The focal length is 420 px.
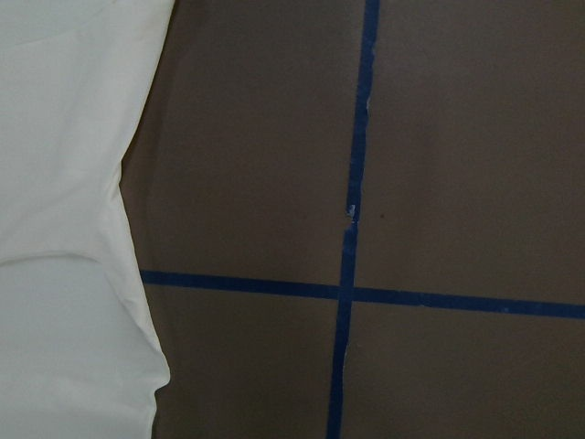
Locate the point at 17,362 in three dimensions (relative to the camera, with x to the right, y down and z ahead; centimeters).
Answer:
(-20.4, 10.7, 31.1)

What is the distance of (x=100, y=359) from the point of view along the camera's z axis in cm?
30.9

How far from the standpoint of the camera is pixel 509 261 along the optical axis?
0.297m

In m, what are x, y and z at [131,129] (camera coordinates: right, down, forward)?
(-0.119, -0.065, 0.310)

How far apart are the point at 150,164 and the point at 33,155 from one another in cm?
8.9

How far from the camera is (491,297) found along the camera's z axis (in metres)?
0.298

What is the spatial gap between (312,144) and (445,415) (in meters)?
0.216

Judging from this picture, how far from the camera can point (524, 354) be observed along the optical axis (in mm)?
297

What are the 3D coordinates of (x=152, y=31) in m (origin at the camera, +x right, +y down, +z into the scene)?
(-0.103, -0.136, 0.308)

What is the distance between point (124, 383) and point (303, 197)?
0.620 feet

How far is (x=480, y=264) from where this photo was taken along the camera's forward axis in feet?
0.977

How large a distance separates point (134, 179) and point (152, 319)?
0.104 meters

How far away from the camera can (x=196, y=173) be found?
12.13 inches

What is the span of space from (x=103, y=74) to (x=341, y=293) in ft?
0.777

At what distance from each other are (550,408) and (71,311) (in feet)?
1.152

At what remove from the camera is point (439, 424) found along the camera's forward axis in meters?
0.302

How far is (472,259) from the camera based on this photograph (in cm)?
29.8

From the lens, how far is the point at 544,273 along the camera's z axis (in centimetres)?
29.6
